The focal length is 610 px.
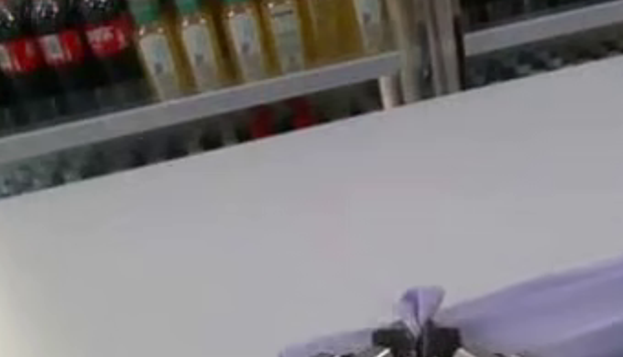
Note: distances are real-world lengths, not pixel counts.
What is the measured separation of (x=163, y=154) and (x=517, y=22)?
0.753m

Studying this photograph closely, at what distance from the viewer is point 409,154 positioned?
45.8cm

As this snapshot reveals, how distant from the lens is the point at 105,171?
1.253 meters

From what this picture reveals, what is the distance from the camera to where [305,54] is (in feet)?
3.504

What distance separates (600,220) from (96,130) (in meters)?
0.892

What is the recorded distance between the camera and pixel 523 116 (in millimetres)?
481

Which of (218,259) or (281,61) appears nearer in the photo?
(218,259)

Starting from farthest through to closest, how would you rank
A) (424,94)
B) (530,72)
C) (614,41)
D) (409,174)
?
(614,41)
(530,72)
(424,94)
(409,174)

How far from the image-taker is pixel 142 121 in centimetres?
104.9

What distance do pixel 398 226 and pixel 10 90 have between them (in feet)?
2.875

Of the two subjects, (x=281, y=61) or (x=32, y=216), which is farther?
(x=281, y=61)

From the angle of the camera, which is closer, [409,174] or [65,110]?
[409,174]

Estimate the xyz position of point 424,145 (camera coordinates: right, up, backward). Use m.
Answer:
(0.089, 0.026, -0.467)

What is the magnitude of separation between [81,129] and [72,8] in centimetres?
19.1

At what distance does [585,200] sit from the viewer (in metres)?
0.345

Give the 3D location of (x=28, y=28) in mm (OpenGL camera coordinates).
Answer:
(-439, 235, -1001)

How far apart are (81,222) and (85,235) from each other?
28mm

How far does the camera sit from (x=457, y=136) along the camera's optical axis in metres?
0.469

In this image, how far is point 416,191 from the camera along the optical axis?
40.0 centimetres

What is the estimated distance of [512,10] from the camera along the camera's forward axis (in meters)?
1.098

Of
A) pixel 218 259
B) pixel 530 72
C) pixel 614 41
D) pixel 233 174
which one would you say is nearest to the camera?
pixel 218 259

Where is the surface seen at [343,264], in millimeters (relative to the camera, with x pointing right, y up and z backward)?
(19, -48, -340)

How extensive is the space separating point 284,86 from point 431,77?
25.2cm
